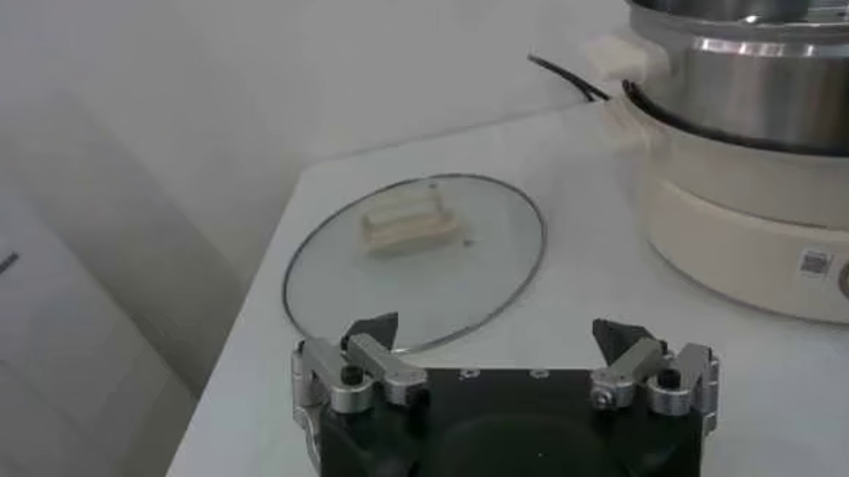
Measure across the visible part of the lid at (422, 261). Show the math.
Physical size ≈ 26.4 cm
Edge pixels: (291, 321), (536, 209)
Size in pixels = sqrt((536 - 291)^2 + (321 - 209)^2) = 269 px
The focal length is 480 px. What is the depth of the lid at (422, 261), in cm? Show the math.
Depth = focal length * physical size / size in pixels = 480 * 26.4 / 269 = 47.1 cm
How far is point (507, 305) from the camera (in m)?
0.407
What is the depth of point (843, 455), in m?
0.265
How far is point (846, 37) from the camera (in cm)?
23.6
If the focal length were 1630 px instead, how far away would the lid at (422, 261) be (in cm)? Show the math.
Depth = focal length * physical size / size in pixels = 1630 * 26.4 / 269 = 160.0 cm
